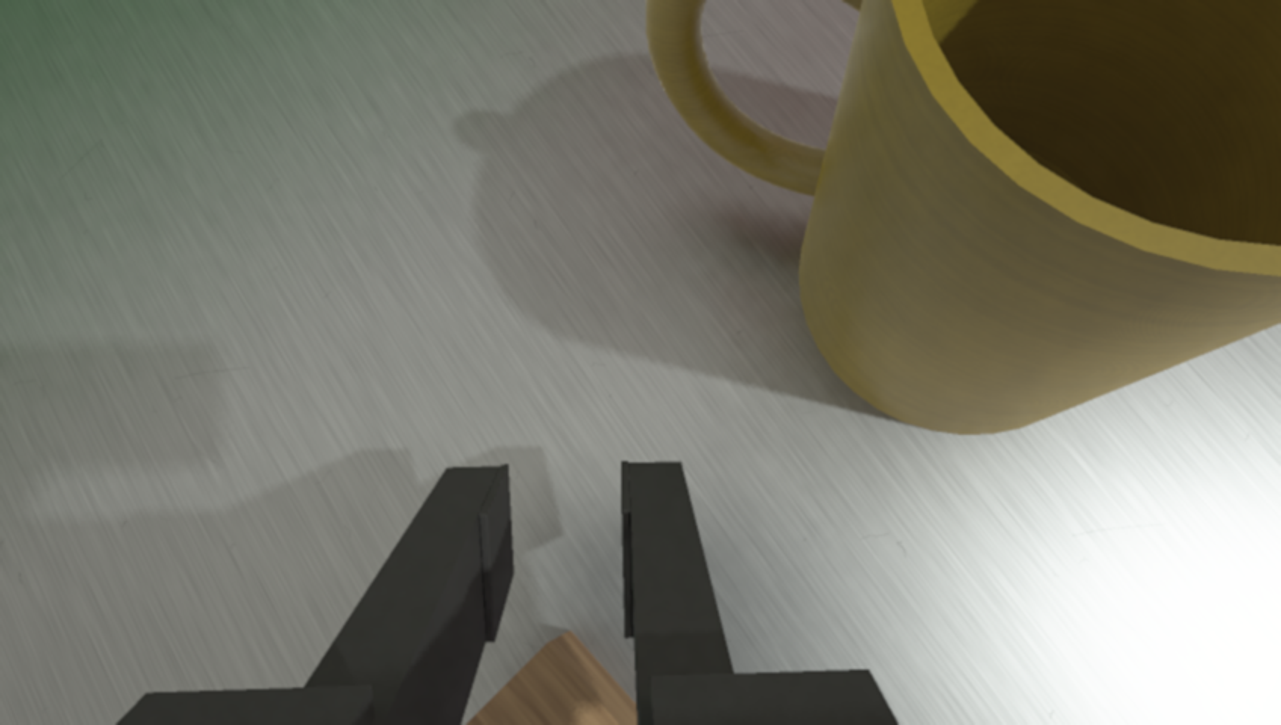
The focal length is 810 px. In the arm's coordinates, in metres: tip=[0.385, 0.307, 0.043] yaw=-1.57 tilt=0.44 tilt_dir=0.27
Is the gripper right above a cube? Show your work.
Cube: at (559, 691)
Where the gripper would land: (605, 524)
Error right in the picture ≈ -0.006 m
Error up in the picture ≈ -0.031 m
Picture right, in the arm's axes = (cos(yaw), sin(yaw)) = (cos(-1.57), sin(-1.57)) = (0.001, -1.000)
Picture up, in the arm's axes = (-sin(yaw), cos(yaw)) = (1.000, 0.001)
Move = error right * picture right + error up * picture up = -0.006 * (0.001, -1.000) + (-0.031) * (1.000, 0.001) = (-0.031, 0.006) m
New position = tip + move = (0.385, 0.307) + (-0.031, 0.006) = (0.354, 0.313) m
Length of the move = sqrt((-0.031)^2 + 0.006^2) = 0.032 m
Lined up (within 0.02 m)? 0.032 >= 0.02, so no
